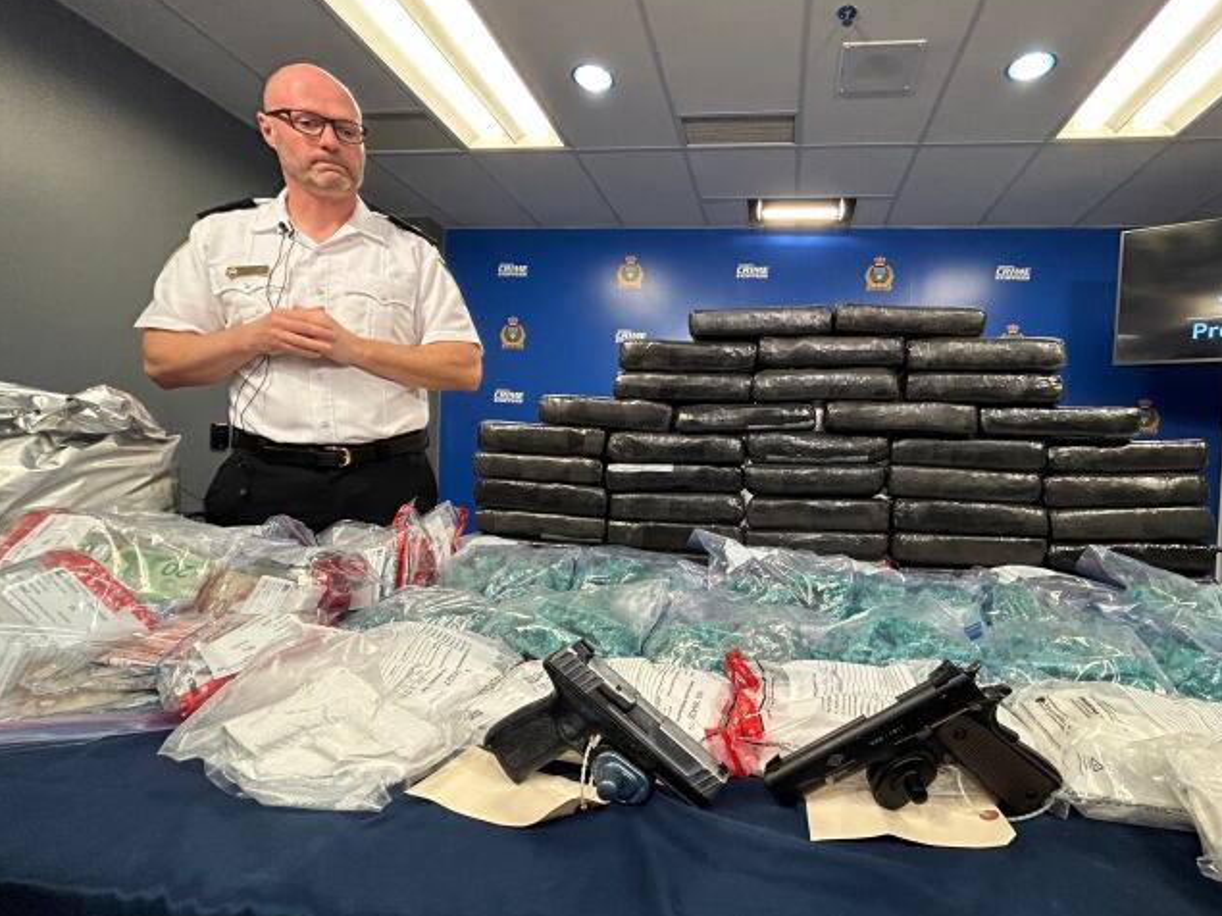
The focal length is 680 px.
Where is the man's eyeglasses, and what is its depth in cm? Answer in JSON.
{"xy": [320, 124], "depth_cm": 97.5}
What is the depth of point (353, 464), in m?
1.032
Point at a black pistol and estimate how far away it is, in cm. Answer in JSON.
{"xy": [926, 745], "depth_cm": 51.8}
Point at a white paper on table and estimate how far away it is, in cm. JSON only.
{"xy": [913, 822], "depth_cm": 48.6}
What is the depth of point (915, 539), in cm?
142.4
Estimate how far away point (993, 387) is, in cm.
140.8
